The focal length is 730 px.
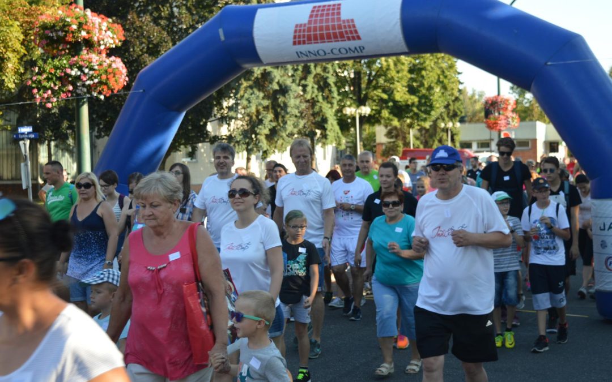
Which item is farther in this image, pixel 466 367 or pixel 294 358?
pixel 294 358

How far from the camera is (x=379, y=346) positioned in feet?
24.8

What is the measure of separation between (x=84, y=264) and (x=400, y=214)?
3.05m

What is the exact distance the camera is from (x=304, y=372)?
20.1ft

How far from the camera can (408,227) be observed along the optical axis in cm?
666

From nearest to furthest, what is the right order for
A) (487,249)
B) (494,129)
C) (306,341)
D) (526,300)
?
(487,249) → (306,341) → (526,300) → (494,129)

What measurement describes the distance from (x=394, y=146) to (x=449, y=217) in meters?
53.4

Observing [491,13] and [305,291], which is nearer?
[305,291]

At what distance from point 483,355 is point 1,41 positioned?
14237 millimetres

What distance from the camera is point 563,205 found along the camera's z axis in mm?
8758

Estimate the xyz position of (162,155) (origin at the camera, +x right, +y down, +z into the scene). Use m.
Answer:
(-2.17, -0.53, 11.05)

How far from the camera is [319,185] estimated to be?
8023mm

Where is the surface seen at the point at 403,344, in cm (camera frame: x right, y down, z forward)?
(102, 162, 766)

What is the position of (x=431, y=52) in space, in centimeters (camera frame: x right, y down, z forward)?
(161, -177, 931)

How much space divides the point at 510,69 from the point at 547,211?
1772 mm

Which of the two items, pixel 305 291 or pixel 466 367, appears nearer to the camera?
pixel 466 367

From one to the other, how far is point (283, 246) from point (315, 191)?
4.77 ft

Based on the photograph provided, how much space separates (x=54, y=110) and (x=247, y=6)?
13.8 meters

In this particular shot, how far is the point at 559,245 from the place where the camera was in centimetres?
776

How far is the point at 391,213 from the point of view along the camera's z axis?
22.0 feet

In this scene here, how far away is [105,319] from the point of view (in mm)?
4793

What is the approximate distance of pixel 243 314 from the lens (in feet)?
14.2

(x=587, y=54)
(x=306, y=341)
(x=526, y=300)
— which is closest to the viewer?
(x=306, y=341)
